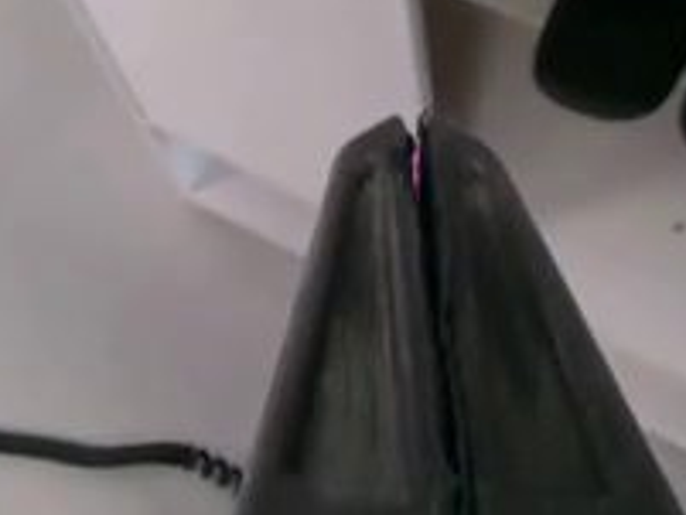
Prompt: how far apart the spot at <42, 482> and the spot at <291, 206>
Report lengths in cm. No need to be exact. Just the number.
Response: 32

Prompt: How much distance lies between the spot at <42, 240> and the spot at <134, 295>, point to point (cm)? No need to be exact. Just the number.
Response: 11

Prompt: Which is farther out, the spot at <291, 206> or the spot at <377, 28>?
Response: spot at <291, 206>

